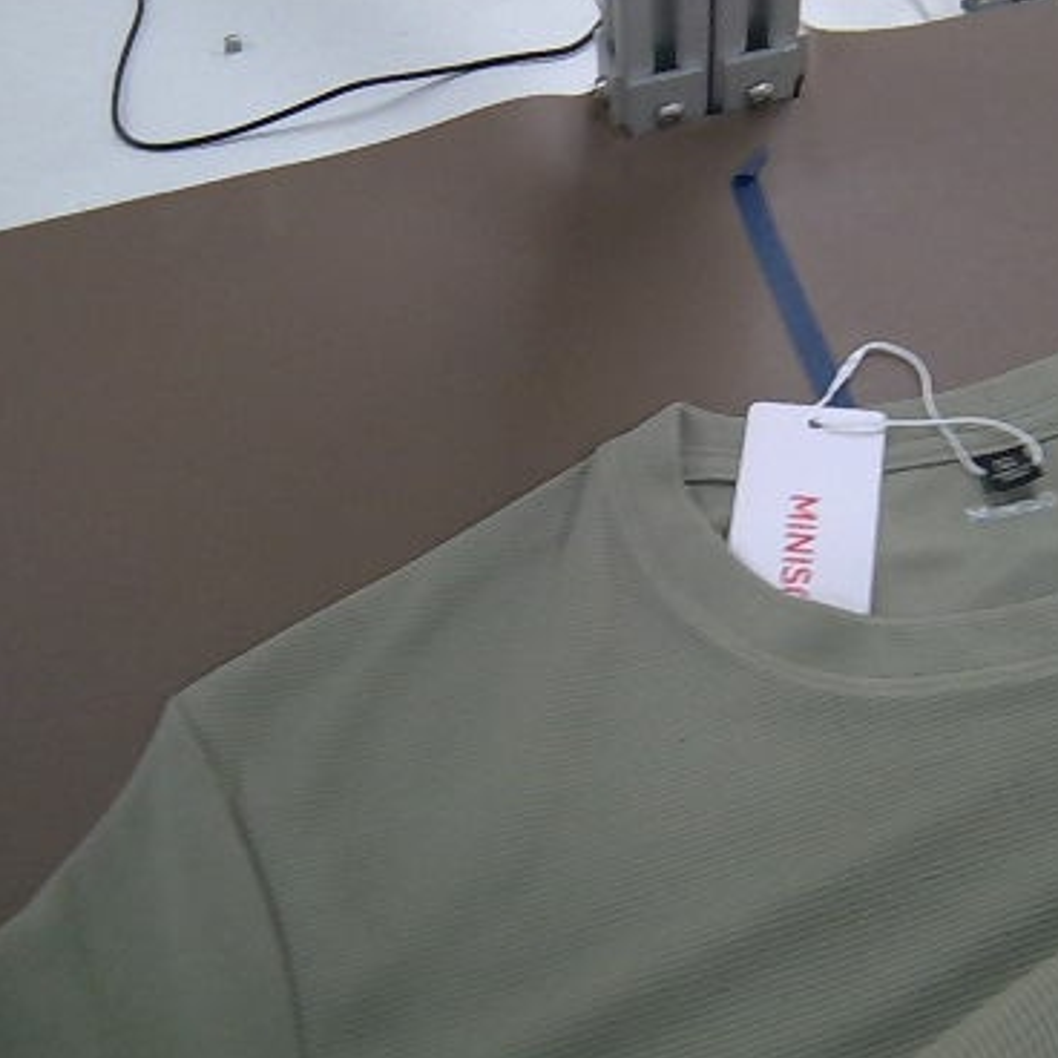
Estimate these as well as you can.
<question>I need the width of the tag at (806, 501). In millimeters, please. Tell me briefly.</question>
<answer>40 mm or so.</answer>
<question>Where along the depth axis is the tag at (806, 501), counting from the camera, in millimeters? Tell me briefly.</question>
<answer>The tag at (806, 501) sits about 384 mm away.</answer>
